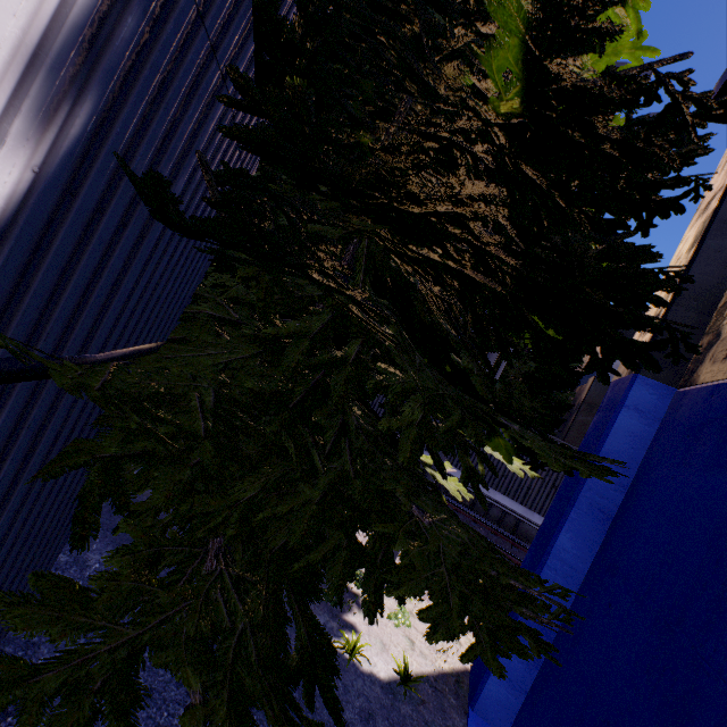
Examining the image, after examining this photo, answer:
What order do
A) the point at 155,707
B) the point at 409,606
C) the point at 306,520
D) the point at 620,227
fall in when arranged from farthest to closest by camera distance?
1. the point at 409,606
2. the point at 620,227
3. the point at 155,707
4. the point at 306,520

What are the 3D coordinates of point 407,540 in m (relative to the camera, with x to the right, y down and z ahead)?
(0.30, 1.23, 2.53)

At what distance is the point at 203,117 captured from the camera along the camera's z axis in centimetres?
197

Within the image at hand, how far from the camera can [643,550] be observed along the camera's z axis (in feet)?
12.3

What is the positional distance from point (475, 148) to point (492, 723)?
6579 millimetres

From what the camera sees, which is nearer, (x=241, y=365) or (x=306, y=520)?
(x=306, y=520)

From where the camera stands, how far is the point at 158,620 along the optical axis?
70.7 inches

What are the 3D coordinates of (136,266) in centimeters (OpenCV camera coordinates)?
(-127, -55, 204)

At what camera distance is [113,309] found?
6.65ft

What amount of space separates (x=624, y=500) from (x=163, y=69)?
604cm

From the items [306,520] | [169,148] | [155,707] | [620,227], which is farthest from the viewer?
[620,227]

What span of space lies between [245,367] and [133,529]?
1.65 m

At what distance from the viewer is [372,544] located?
3.08 m

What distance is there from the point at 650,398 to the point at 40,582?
20.3ft

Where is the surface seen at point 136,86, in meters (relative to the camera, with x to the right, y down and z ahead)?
(-0.91, -1.11, 1.46)

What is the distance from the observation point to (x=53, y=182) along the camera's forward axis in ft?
4.32

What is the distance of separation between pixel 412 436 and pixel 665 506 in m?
2.97

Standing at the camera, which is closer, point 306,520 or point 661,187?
point 306,520

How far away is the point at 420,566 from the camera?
232cm

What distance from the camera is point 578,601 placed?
4.55 meters

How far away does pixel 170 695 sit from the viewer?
3332 mm

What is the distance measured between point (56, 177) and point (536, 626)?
6.37 meters

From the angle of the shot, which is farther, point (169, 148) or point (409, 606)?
point (409, 606)
